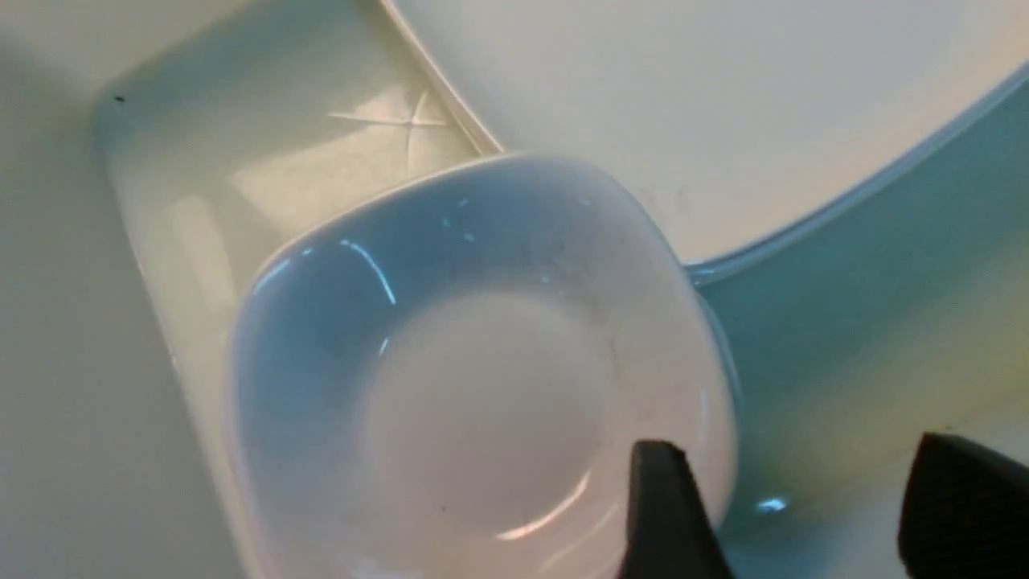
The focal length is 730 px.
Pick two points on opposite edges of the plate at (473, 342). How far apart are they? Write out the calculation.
Actual size ≈ 13.2 cm
Opposite edges: (231, 367), (723, 367)
Apparent size = 723 − 231 = 492 px
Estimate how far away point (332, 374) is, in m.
0.218
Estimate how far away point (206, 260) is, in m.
0.348
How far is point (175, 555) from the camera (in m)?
0.278
